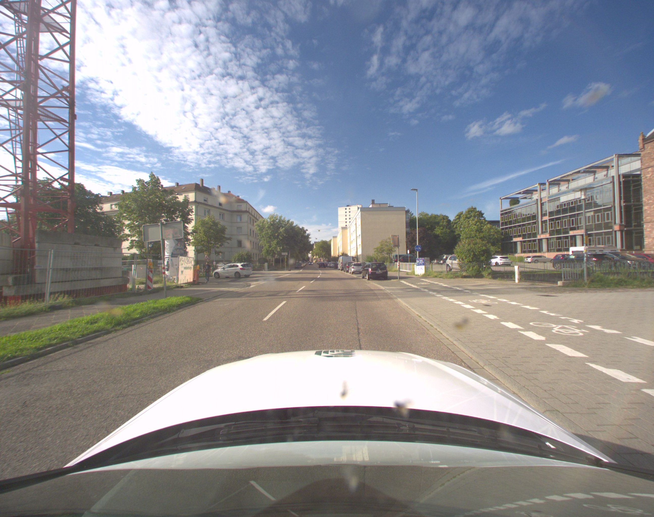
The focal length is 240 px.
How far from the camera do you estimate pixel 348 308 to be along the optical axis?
779 centimetres

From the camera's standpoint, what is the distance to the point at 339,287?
14.7 meters

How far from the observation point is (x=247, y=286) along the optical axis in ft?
54.8

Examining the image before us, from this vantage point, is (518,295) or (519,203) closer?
(518,295)

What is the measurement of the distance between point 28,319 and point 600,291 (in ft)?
65.6

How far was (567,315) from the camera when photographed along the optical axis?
607cm

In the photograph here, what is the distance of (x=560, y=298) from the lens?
8.40 m

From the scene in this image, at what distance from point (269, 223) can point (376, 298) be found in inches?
1562

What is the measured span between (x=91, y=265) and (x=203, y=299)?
615 cm

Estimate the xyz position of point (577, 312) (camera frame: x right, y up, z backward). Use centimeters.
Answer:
(625, -140, -621)

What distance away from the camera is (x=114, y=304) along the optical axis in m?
9.35

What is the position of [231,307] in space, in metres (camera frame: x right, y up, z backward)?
(-3.46, -1.73, -8.44)

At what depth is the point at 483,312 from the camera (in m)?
6.56

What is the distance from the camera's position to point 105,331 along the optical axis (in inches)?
229

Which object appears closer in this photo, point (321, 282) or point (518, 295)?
point (518, 295)

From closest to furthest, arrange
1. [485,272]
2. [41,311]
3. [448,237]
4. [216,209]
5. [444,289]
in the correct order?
[41,311], [444,289], [485,272], [216,209], [448,237]

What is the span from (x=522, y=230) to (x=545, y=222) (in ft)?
16.8

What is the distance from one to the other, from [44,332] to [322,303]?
22.3ft

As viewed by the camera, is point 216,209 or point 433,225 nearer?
point 216,209

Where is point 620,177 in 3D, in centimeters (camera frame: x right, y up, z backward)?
(4515, 1228, -3823)

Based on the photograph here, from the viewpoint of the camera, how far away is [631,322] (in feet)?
17.4

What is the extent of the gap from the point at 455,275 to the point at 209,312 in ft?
55.7

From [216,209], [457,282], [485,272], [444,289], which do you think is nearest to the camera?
[444,289]
